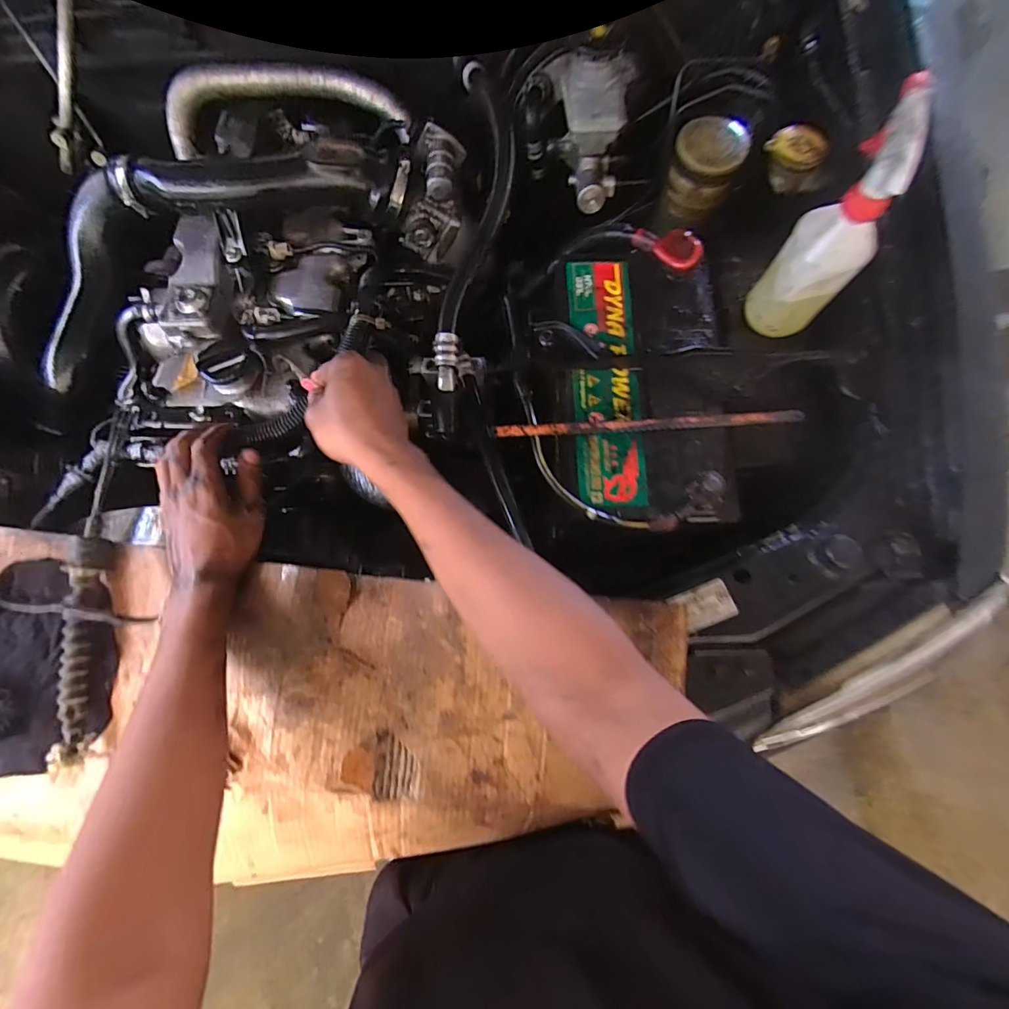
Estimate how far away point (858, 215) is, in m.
0.405
